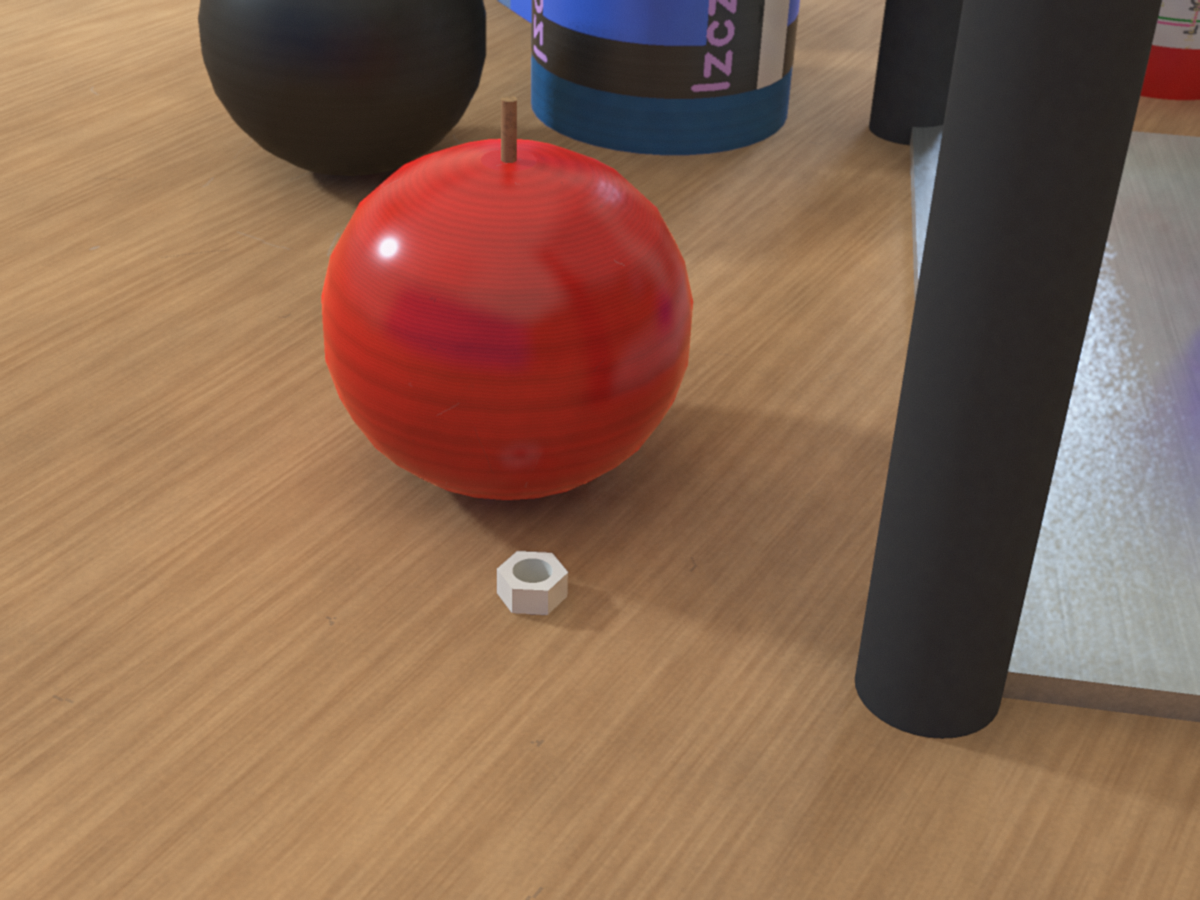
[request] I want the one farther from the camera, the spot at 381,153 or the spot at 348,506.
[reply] The spot at 381,153.
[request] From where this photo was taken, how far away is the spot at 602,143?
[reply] Roughly 40.5 cm.
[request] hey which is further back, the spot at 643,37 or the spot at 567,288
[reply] The spot at 643,37.
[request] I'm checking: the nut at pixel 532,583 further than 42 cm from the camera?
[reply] No.
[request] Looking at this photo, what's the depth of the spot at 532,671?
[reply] Roughly 23.6 cm.
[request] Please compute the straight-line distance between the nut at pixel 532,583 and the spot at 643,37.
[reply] Roughly 18.7 cm.
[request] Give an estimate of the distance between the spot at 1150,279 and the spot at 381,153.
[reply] Roughly 17.2 cm.
